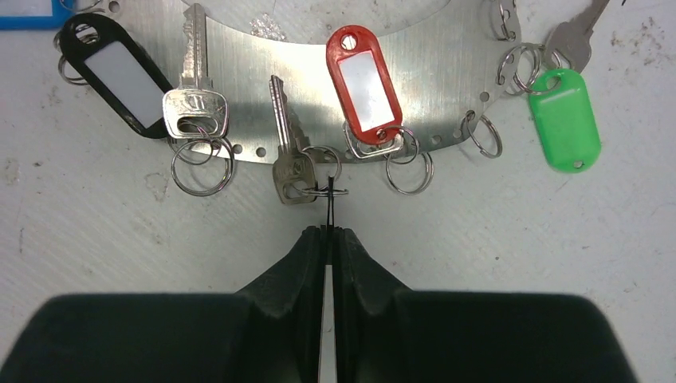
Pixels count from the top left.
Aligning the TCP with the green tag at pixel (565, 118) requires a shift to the right.
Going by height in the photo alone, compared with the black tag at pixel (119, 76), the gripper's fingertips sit lower.
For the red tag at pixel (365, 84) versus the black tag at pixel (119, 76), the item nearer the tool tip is the red tag.
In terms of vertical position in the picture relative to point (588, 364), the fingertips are further up.
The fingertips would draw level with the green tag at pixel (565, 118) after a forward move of 4.2 centimetres.
